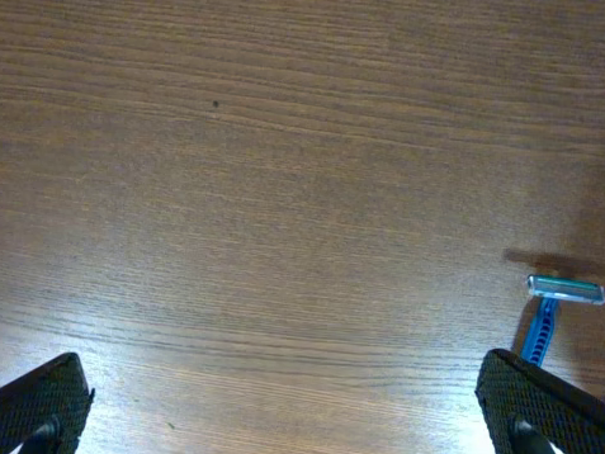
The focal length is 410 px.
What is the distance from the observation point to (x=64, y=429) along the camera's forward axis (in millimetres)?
83

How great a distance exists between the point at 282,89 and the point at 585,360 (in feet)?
0.86

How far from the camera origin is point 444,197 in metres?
0.26

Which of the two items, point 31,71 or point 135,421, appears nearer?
point 31,71

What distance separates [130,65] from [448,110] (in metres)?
0.19

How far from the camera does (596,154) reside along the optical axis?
0.24 m

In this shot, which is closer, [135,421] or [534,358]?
[534,358]

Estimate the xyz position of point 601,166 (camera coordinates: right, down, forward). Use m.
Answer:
(0.174, -0.035, 0.244)

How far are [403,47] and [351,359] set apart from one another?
202 millimetres

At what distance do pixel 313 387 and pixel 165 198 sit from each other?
16.8 cm

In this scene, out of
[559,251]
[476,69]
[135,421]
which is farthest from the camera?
[135,421]

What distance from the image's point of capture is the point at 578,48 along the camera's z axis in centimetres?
22.9

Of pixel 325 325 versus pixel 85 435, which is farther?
pixel 85 435

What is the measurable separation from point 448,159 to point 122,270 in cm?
22.6

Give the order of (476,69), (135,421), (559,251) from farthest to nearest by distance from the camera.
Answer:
(135,421) → (559,251) → (476,69)

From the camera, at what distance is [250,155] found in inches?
10.05

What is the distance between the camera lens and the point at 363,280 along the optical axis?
0.891ft

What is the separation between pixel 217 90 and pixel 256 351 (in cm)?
17.7

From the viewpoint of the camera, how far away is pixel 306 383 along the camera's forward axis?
0.29 meters

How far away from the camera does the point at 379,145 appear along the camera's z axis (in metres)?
0.25

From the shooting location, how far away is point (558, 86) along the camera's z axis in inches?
9.25

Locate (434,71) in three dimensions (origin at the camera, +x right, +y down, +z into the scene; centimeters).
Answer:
(7.5, -8.9, 23.7)

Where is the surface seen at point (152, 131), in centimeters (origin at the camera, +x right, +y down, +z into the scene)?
(-9.4, -6.0, 25.5)
